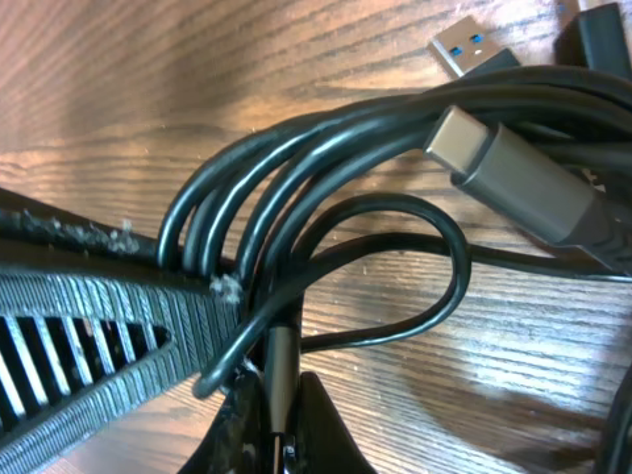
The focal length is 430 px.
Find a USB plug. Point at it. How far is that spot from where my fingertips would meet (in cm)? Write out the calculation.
Where the fingertips would meet: pixel (291, 392), depth ≈ 9.5 cm
USB plug: pixel (464, 48), depth ≈ 11.6 cm
Ahead = object depth - fingertip depth = 11.6 - 9.5 = 2.1 cm
Right of the fingertips ≈ 4.7 cm
Down from the fingertips ≈ -8.6 cm
Distance = sqrt(ahead^2 + right^2 + down^2) = sqrt(2.1^2 + 4.7^2 + (-8.6)^2) = 10.0 cm
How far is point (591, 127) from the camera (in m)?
0.081
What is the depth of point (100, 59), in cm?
21.8
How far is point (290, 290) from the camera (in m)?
0.091
